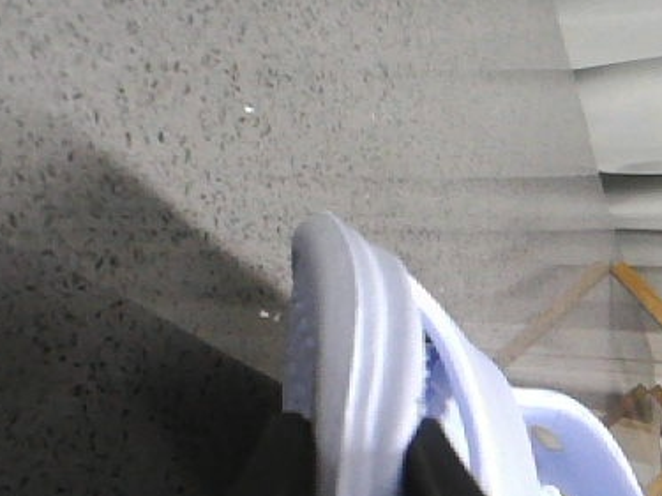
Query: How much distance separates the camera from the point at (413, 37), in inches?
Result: 15.0 inches
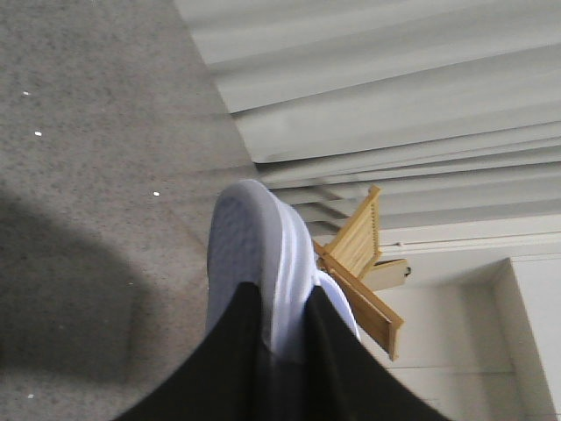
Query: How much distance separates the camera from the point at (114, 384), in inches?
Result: 14.4 inches
